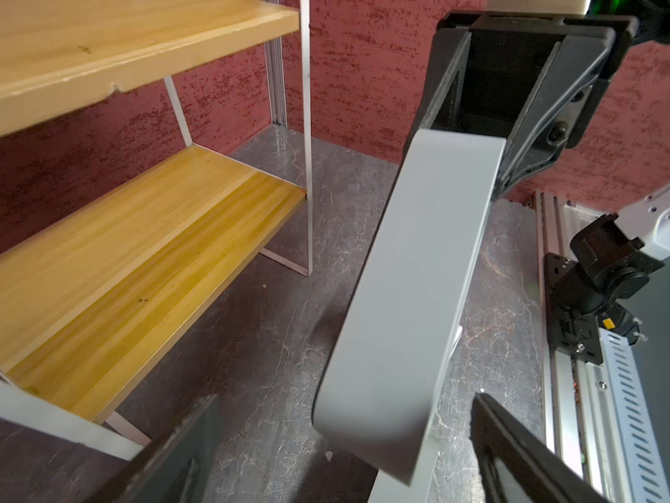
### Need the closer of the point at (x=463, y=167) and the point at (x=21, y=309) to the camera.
point at (x=463, y=167)

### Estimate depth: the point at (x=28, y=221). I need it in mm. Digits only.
419

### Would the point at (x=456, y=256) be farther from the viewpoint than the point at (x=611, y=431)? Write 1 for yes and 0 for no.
0

